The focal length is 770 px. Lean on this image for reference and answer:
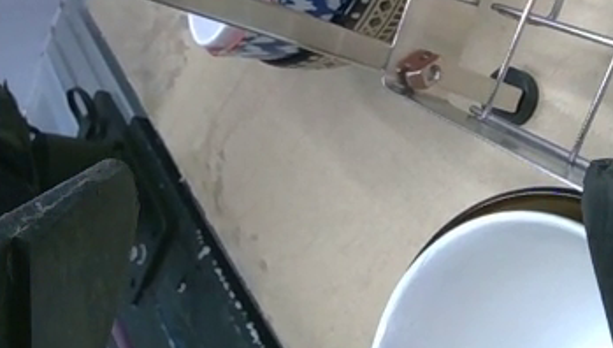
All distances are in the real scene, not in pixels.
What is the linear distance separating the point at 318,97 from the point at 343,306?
11.1cm

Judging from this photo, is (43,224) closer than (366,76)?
Yes

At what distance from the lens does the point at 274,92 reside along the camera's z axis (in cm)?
44.7

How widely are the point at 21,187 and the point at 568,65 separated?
1.231 ft

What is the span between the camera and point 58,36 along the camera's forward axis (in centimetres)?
78.6

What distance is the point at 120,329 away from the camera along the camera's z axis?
0.549 meters

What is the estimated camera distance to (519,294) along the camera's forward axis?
0.226m

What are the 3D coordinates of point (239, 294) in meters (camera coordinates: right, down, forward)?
(-0.037, 0.067, 0.448)

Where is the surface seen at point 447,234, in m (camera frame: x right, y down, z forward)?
(0.041, 0.017, 0.219)

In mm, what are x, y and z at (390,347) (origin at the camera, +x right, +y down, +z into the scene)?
(26, 52, 237)

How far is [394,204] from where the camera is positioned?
1.149ft

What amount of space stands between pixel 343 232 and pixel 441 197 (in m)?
0.068

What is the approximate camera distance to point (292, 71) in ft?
1.427

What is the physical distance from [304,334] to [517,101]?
0.172 m

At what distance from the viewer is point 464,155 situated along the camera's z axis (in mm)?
317

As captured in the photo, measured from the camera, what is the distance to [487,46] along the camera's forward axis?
0.310 m

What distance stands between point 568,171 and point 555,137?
0.016 metres

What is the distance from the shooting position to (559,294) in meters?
0.221
